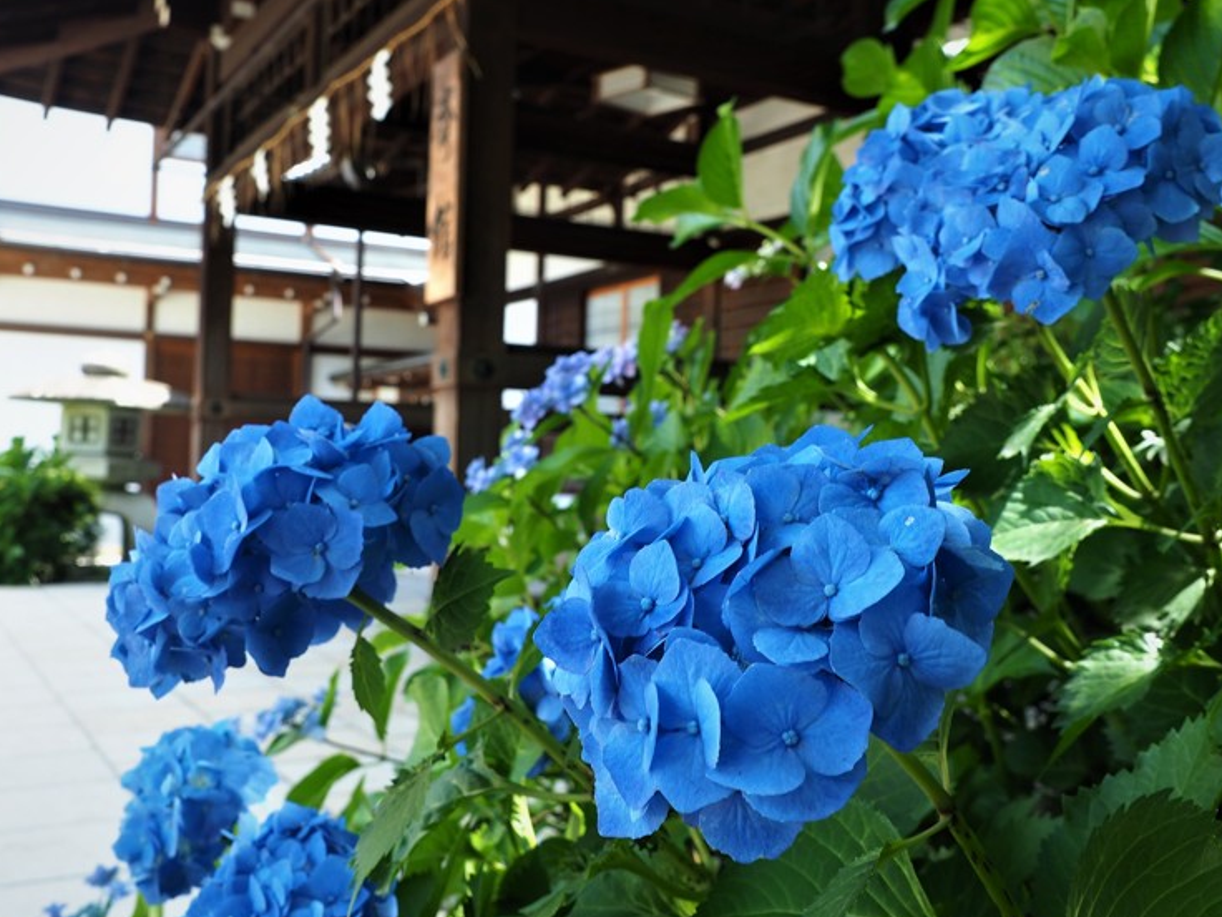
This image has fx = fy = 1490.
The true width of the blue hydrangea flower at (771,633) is 15.4 centimetres.
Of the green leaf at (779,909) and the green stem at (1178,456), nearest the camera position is the green leaf.
